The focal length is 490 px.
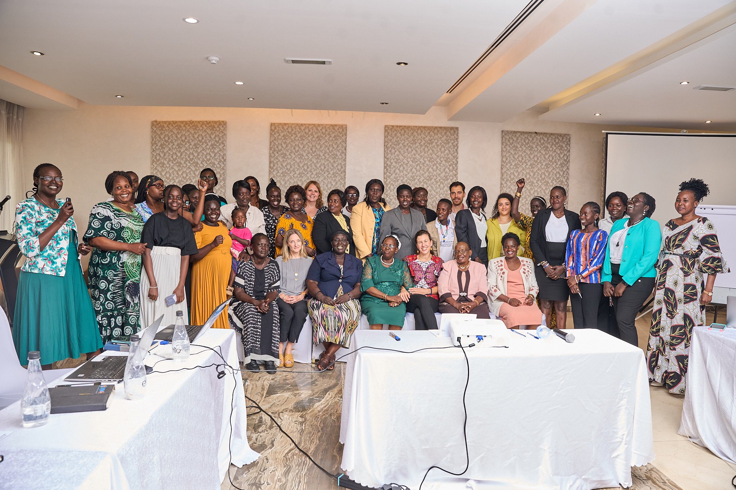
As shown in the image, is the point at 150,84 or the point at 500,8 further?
the point at 150,84

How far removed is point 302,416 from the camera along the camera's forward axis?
3.55 metres

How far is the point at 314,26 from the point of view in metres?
3.98

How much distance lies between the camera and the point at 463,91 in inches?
279

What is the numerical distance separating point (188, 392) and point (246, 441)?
1.00m

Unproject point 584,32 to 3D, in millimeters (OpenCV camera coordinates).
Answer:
(1759, -1729, 4016)

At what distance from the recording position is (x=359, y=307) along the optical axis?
4.85 m

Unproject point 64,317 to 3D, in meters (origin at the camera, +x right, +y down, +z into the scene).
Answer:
(-2.23, 0.53, 3.63)

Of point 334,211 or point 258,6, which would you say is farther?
point 334,211

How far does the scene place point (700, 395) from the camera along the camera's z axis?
10.5ft

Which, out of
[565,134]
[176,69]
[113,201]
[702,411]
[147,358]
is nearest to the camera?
[147,358]

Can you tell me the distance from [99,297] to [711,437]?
451 centimetres

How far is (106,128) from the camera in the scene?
7816 mm

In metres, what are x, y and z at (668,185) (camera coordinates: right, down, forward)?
(4.77, -0.94, 7.86)

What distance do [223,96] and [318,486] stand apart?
17.0ft

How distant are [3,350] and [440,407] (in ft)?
7.22

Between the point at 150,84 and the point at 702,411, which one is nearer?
the point at 702,411

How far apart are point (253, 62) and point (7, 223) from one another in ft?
16.0

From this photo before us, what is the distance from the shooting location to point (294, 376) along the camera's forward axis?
4.45m

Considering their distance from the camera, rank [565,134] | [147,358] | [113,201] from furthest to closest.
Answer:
1. [565,134]
2. [113,201]
3. [147,358]

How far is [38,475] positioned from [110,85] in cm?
563

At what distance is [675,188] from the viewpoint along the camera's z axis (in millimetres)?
7883

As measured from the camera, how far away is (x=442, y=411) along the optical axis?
8.48 feet
